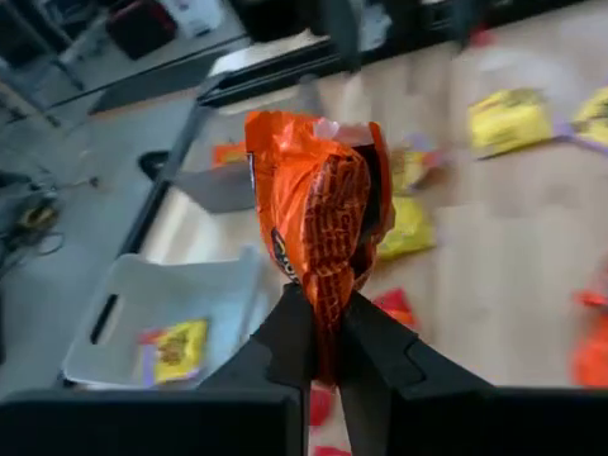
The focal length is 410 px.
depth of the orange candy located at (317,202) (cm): 8
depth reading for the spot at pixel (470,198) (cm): 39
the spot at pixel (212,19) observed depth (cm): 346
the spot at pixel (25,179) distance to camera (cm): 310
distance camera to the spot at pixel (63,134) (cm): 356
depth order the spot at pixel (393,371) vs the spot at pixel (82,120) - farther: spot at pixel (82,120)
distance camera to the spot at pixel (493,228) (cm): 37
